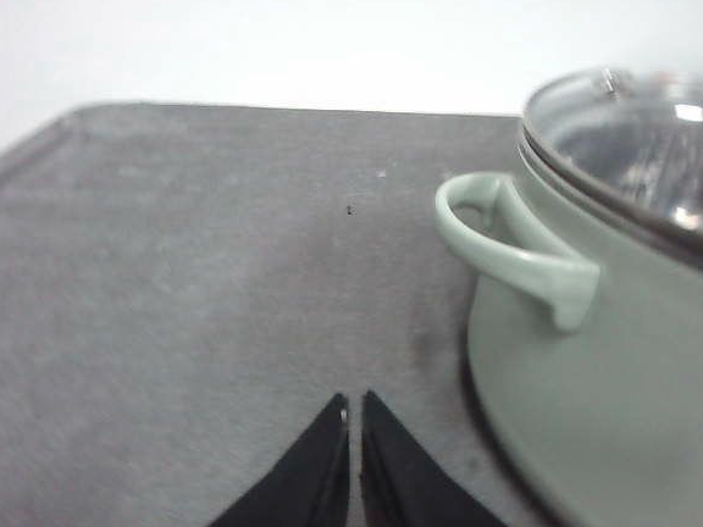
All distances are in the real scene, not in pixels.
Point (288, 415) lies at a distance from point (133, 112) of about 54.0 cm.
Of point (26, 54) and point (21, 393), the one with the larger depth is point (26, 54).
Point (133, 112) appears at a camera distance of 69.1 cm.
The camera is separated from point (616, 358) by 17.2 cm.
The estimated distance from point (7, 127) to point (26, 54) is 10.3 cm.
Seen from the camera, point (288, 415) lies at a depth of 28.0 cm.
